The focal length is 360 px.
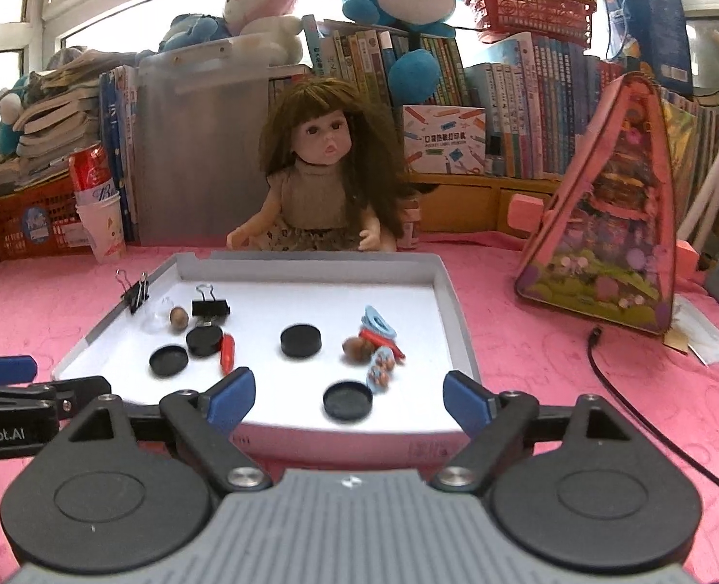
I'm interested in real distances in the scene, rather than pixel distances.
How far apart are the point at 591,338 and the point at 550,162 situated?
12.93 inches

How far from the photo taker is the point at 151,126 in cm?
45.0

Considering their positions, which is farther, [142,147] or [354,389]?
[142,147]

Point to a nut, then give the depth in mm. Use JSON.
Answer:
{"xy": [178, 315], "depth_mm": 300}

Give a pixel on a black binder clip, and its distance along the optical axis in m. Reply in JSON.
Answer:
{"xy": [209, 308], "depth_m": 0.311}

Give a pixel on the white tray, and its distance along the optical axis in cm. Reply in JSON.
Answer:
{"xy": [456, 311], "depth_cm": 28.9}

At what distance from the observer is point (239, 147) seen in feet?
1.539

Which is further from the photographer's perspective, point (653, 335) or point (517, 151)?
point (517, 151)

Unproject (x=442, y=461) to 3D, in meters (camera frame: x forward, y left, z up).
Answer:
(0.188, -0.048, -0.098)

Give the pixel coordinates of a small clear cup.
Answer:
(156, 323)

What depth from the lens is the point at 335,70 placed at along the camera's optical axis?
0.461 metres

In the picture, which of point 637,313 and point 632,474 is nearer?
point 632,474

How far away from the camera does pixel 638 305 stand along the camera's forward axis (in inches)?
11.29

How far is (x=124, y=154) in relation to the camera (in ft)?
1.488

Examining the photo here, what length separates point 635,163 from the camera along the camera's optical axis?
0.801ft

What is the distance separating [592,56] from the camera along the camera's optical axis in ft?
1.294

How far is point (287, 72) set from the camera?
42.8 centimetres

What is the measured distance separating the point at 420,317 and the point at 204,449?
0.923 feet

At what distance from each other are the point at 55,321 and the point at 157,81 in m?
0.381

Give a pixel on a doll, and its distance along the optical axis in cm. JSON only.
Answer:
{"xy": [320, 182], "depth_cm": 40.9}

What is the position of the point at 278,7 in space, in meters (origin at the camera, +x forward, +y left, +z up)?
(0.441, 0.130, 0.462)

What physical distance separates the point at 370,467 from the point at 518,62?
0.530 m
